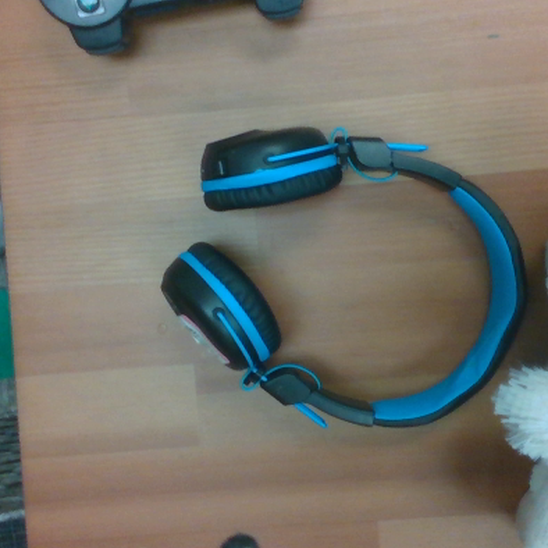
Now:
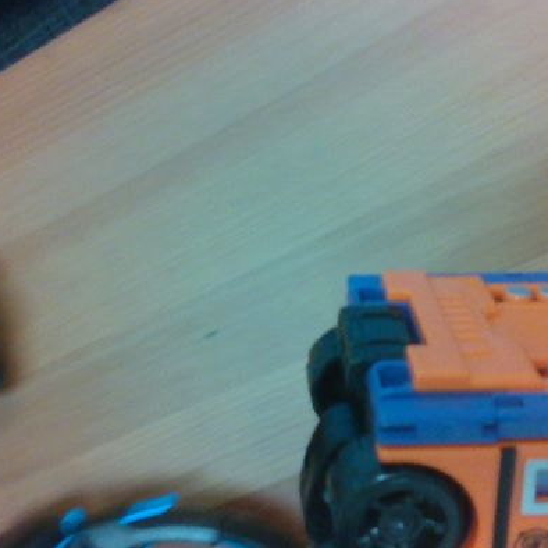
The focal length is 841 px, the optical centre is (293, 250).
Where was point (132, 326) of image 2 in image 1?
[420, 10]
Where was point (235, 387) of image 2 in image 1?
[488, 87]
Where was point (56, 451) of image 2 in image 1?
[314, 90]
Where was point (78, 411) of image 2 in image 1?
[346, 63]
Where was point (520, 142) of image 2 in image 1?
out of view
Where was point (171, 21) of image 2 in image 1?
out of view
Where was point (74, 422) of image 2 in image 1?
[339, 71]
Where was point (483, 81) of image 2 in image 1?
out of view
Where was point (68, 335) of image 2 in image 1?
out of view
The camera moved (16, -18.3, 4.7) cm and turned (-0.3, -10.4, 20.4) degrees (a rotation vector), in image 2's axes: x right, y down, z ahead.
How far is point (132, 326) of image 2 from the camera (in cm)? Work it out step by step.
In image 1: (420, 10)
Lens distortion: small
With the camera's turn undone = (420, 10) rotated by (0.3, 10.4, -20.4) degrees = (481, -61)
Disparity in y = -61 − 326 = -387 px
Pixels from centre = -61 − 250 = -311 px
Depth = (focal length × move down − pixels from centre × move ahead) ÷ disparity = (841 × (-18.3) − (-311) × 4.7) ÷ (-387) = (-15390.3 − (-1461.7)) ÷ (-387) = -13928.6 ÷ (-387) = 36.0 cm
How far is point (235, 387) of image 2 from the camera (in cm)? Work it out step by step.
In image 1: (488, 87)
Lens distortion: small
With the camera's turn undone = (488, 87) rotated by (0.3, 10.4, -20.4) degrees = (579, -15)
Disparity in y = -15 − 387 = -402 px
Pixels from centre = -15 − 250 = -265 px
Depth = (focal length × move down − pixels from centre × move ahead) ÷ disparity = (841 × (-18.3) − (-265) × 4.7) ÷ (-402) = (-15390.3 − (-1245.5)) ÷ (-402) = -14144.8 ÷ (-402) = 35.2 cm
